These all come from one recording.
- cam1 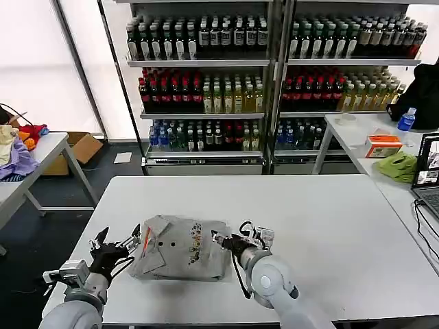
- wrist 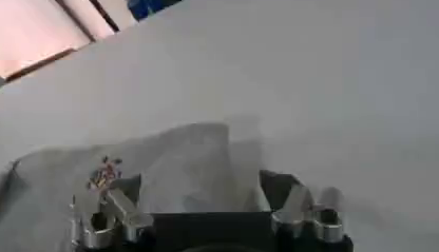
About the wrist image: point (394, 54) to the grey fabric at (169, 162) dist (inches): 7.6
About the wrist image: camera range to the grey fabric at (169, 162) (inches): 11.5
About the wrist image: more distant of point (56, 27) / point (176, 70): point (56, 27)
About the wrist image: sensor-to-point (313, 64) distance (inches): 11.7
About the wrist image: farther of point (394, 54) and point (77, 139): point (77, 139)
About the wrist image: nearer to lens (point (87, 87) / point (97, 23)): point (87, 87)
